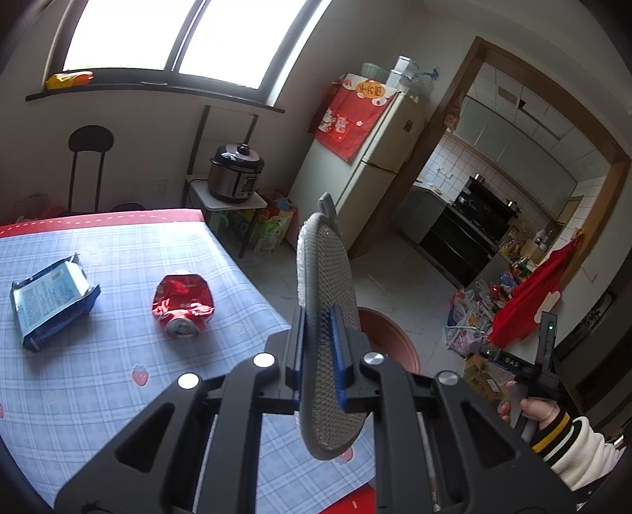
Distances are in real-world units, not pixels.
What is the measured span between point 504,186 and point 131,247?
12.687 feet

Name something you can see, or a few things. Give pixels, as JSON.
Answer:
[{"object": "black round-backed chair", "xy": [91, 139]}]

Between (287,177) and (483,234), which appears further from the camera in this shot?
(483,234)

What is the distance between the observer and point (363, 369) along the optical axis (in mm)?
74

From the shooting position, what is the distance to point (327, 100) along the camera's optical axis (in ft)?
4.657

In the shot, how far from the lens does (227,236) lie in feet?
5.325

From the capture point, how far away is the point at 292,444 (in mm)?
247

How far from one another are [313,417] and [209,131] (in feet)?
4.787

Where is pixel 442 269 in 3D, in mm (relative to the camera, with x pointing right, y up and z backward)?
(1705, -202, -2958)

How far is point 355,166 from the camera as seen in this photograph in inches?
55.52

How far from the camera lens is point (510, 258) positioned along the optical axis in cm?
233.5

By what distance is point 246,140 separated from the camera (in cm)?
138.3

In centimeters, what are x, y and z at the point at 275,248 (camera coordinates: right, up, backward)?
(-30.4, 3.8, -180.9)

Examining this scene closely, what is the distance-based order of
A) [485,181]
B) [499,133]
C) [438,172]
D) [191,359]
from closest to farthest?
[191,359] → [499,133] → [485,181] → [438,172]

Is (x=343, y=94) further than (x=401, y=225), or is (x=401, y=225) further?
(x=401, y=225)

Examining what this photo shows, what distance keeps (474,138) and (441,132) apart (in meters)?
1.554

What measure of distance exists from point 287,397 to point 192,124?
1.415 m

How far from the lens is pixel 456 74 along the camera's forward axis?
1222mm
